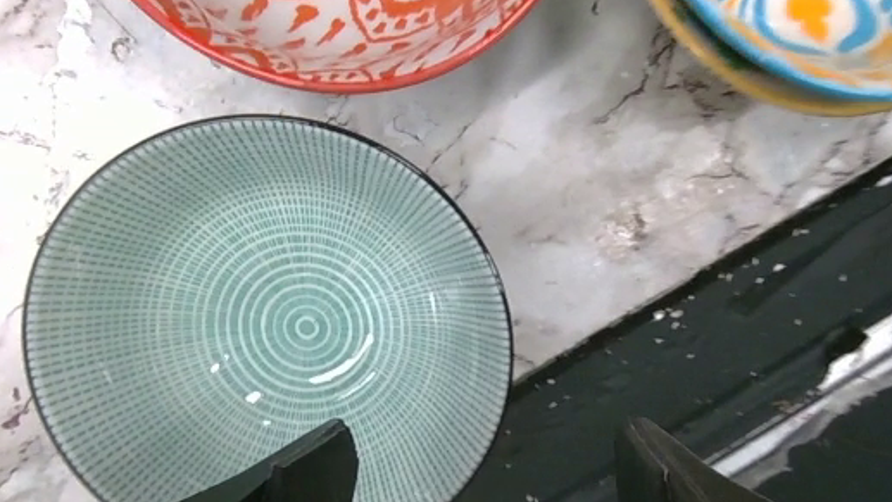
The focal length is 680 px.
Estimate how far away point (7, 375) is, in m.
0.21
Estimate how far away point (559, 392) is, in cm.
23.5
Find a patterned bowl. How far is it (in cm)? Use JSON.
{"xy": [256, 278], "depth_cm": 19.6}
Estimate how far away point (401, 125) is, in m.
0.21
